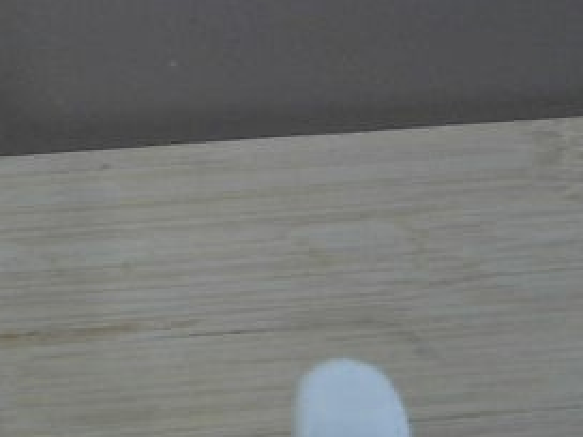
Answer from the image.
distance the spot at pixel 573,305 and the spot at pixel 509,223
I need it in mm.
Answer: 23
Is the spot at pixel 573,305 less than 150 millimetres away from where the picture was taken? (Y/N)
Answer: N
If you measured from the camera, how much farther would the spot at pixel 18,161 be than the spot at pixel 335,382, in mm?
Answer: 61
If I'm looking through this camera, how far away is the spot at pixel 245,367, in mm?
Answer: 218
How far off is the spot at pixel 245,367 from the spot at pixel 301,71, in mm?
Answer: 69
